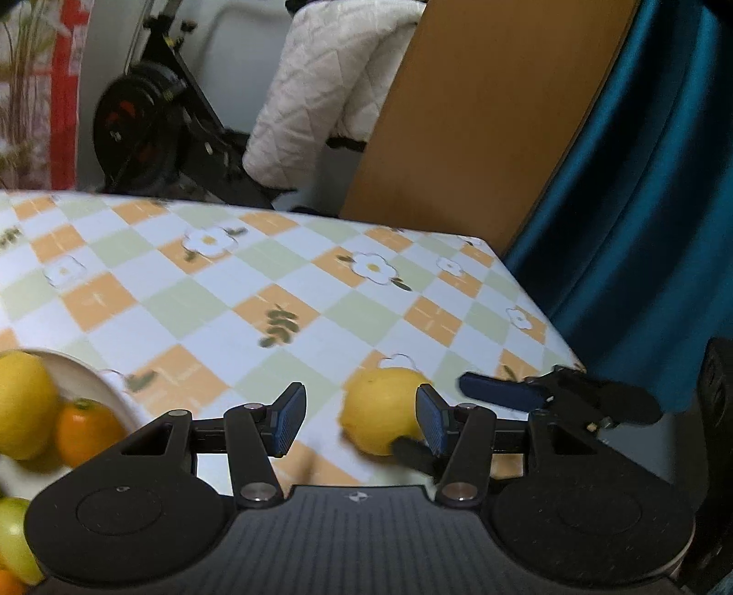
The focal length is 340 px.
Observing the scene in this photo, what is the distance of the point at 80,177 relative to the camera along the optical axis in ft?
3.211

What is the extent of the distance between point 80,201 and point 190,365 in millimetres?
289

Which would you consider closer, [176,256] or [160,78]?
[176,256]

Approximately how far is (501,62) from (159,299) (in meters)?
0.575

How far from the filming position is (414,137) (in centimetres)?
52.1

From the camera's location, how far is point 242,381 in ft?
0.756

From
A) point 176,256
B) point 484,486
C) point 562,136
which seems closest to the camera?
point 484,486

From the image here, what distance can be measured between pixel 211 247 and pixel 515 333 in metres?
0.364

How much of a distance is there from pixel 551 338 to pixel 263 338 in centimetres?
37.3

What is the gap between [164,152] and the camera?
0.907 meters

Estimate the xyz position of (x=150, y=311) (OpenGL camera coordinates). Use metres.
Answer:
(-0.169, -0.001, -0.240)

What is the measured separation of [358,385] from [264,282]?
149mm

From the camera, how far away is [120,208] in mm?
314

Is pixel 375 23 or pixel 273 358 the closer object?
pixel 273 358

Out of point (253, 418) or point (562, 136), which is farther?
point (562, 136)

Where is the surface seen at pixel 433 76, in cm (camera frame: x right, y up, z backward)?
(11.9, 37.8, -44.8)

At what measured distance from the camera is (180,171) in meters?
0.989

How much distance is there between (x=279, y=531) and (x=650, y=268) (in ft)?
1.906

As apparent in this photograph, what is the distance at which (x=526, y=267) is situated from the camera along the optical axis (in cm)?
58.8

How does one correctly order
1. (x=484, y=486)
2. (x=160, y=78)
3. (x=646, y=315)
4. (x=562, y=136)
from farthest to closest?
(x=160, y=78)
(x=562, y=136)
(x=646, y=315)
(x=484, y=486)

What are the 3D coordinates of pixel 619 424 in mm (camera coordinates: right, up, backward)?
(146, -64, -142)

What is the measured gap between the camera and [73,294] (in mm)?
217

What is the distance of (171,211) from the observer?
343 millimetres
